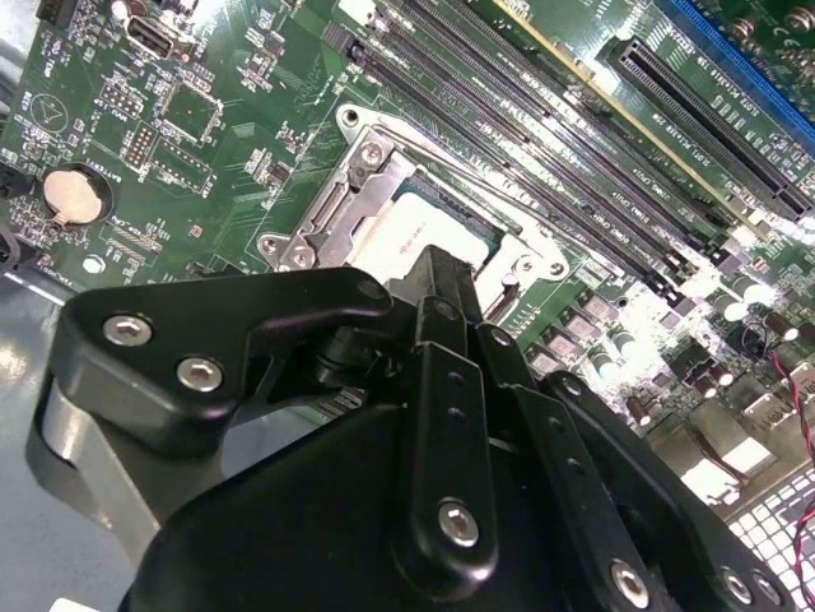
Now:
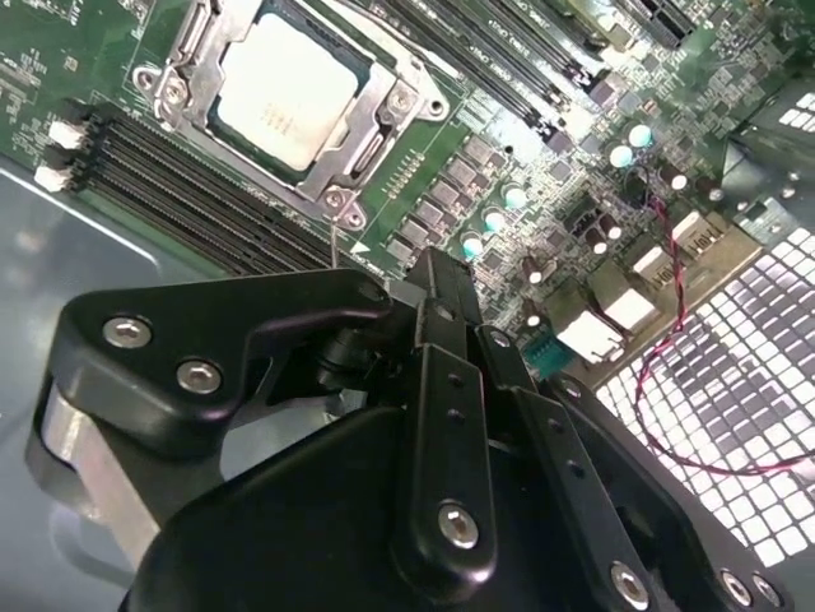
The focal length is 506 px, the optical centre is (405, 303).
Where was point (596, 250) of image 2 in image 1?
[707, 395]
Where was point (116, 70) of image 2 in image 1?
[241, 237]
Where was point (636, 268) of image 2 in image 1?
[746, 411]
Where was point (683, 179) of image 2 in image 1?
[795, 331]
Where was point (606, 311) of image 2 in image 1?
[724, 458]
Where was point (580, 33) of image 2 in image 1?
[698, 203]
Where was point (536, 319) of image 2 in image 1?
hidden
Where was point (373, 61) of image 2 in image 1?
[505, 232]
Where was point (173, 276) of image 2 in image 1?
[278, 426]
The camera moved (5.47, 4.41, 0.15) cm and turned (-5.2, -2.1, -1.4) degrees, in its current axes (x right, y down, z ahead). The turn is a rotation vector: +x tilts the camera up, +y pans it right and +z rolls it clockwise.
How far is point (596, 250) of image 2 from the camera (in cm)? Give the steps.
Same point in image 1: (707, 395)
Lens distortion: small
Without the rotation = (707, 395) rotated by (5.2, 2.1, 1.4) degrees = (727, 357)
Parallax in x = 727 - 596 = 131 px
Pixels from centre = 727 - 405 = 322 px
Depth = (focal length × move right - pixels from centre × move ahead) / parallax = (506 × 5.47 - 322 × 0.15) / 131 = (2767.82 - 48.3) / 131 = 2719.52 / 131 = 20.8 cm
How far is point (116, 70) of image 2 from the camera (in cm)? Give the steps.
Same point in image 1: (241, 237)
Lens distortion: small
Without the rotation = (241, 237) rotated by (5.2, 2.1, 1.4) degrees = (261, 187)
Parallax in x = 261 - 116 = 145 px
Pixels from centre = 261 - 405 = -144 px
Depth = (focal length × move right - pixels from centre × move ahead) / parallax = (506 × 5.47 - (-144) × 0.15) / 145 = (2767.82 - (-21.6)) / 145 = 2789.42 / 145 = 19.2 cm
